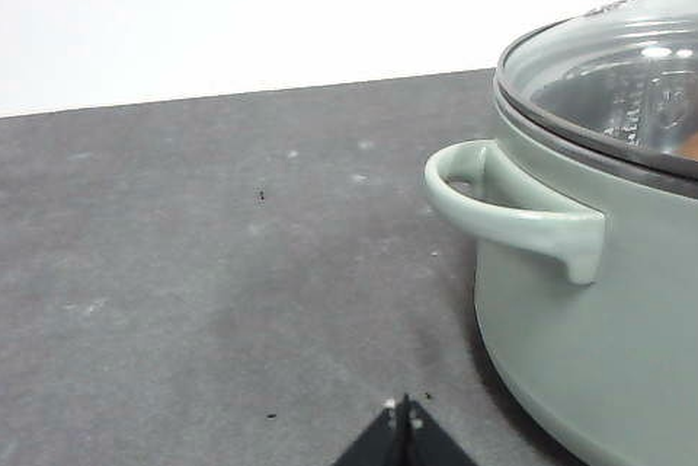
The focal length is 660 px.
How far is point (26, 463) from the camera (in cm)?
29.0
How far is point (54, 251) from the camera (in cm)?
44.8
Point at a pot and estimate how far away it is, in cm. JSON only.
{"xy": [665, 296], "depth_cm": 20.1}
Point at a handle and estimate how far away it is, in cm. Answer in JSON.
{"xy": [564, 230], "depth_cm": 20.7}
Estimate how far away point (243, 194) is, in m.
0.509
